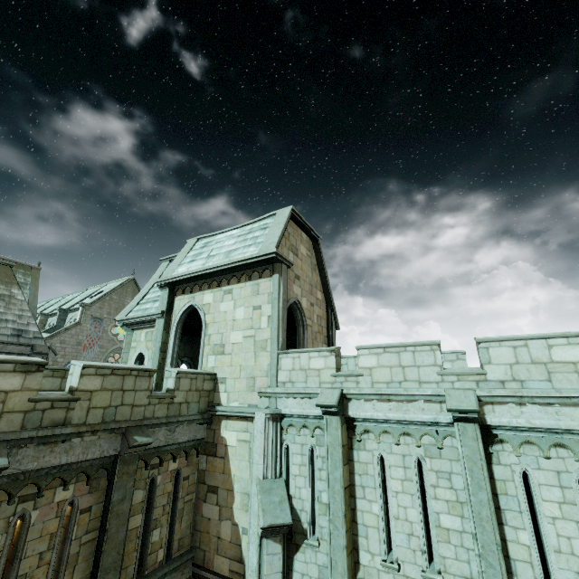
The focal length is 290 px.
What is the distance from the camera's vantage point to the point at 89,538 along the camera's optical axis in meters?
7.23

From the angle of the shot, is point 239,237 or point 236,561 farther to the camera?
point 239,237

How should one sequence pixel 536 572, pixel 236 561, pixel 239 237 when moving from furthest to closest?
pixel 239 237, pixel 236 561, pixel 536 572

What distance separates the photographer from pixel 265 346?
10773 mm

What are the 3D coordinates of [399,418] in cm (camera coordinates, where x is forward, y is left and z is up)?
(790, -300, -352)

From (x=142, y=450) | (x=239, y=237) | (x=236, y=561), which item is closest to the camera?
(x=142, y=450)

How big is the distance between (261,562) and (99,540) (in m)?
4.29

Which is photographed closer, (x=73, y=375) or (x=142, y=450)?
(x=73, y=375)

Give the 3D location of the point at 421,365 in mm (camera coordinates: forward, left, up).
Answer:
(8047, -3659, -2125)

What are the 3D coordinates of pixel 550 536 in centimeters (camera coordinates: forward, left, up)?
(612, -552, -523)

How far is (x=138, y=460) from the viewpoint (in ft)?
28.0

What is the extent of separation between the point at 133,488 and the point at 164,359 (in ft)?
19.0

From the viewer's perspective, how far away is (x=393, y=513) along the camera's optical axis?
7566 mm

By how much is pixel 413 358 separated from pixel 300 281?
6604 mm

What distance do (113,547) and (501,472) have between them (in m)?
9.79

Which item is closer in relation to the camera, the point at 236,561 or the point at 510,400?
the point at 510,400

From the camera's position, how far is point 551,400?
6.50m

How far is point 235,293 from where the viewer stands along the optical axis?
40.2 ft

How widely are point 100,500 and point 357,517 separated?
6858 mm

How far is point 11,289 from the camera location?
846 inches

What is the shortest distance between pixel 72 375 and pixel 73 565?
4397 mm

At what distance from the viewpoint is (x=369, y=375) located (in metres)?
8.64

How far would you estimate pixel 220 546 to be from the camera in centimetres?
941
